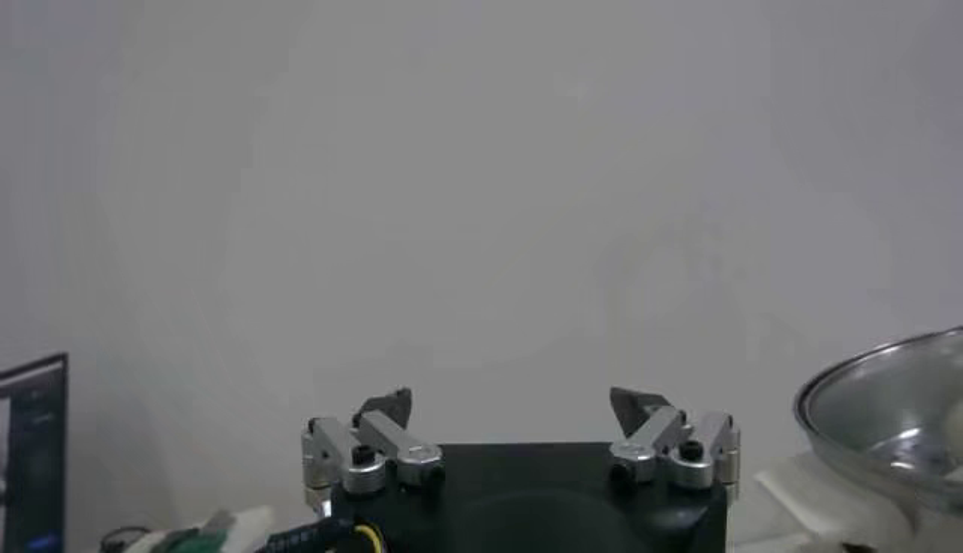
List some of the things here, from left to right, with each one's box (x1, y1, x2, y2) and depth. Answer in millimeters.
1. black monitor: [0, 355, 68, 553], 627 mm
2. metal bowl: [794, 328, 963, 515], 390 mm

